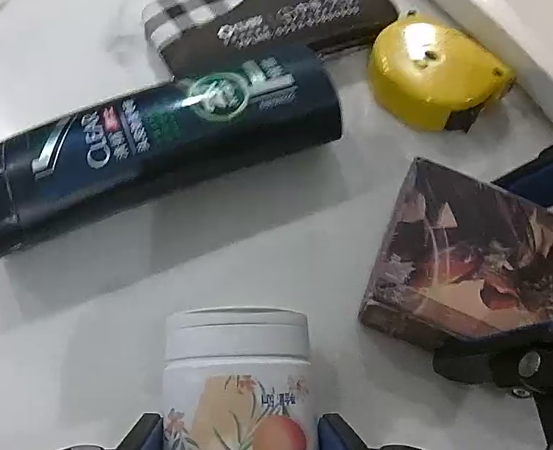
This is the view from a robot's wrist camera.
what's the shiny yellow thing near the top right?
a tape measure
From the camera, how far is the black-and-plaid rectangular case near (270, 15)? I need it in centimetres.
21.5 centimeters
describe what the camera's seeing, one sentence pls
A white surface holds a dark bottle lying on its side, a yellow tape measure, a dark illustrated box, a white floral container and a dark case with a plaid end, with black gripper parts at the edges.
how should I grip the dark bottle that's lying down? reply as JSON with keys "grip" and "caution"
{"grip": "close the jaws across the middle of the body, perpendicular to its long axis", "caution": "it may roll or slip, so squeeze gently but firmly"}
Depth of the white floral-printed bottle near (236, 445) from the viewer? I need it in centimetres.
12.8 centimeters
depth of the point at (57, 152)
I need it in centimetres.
16.8 centimeters
